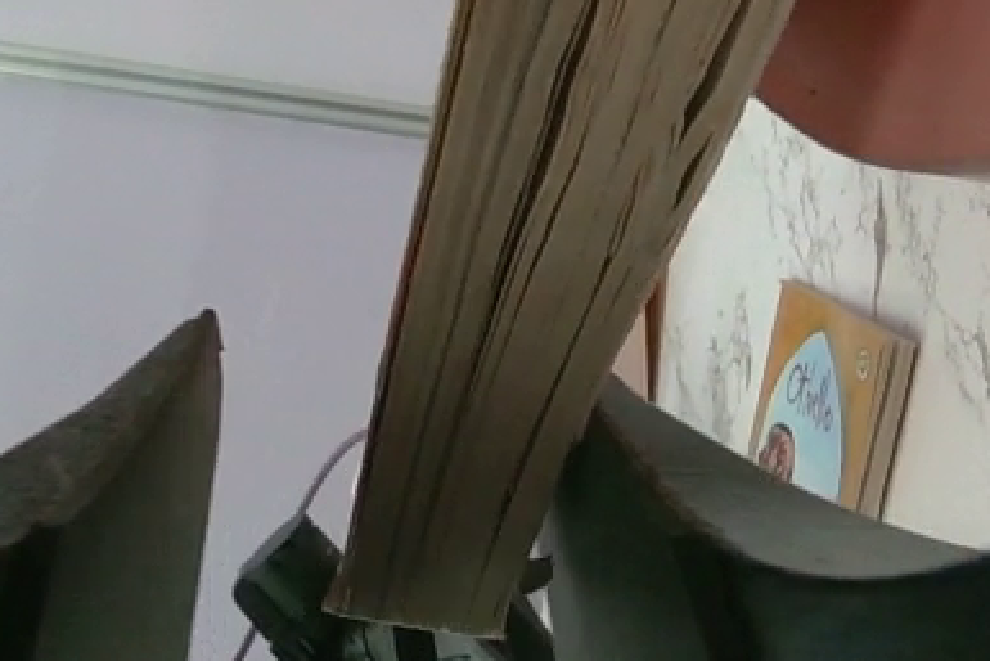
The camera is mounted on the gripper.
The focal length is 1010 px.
The fingertips would draw even with the tan book at pixel 837,381 after a forward move of 0.149 m.
Relative to the gripper, the tan book at pixel 837,381 is on the right.
